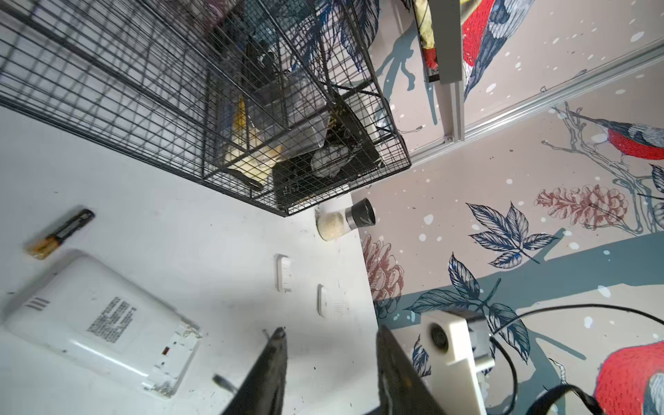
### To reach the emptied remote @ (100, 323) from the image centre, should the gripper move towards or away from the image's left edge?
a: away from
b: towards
b: towards

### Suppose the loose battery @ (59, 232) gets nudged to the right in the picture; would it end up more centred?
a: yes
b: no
a: yes

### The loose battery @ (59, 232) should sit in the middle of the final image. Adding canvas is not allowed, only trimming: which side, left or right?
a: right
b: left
a: right

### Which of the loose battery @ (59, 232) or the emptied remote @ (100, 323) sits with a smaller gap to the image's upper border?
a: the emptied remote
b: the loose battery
b: the loose battery

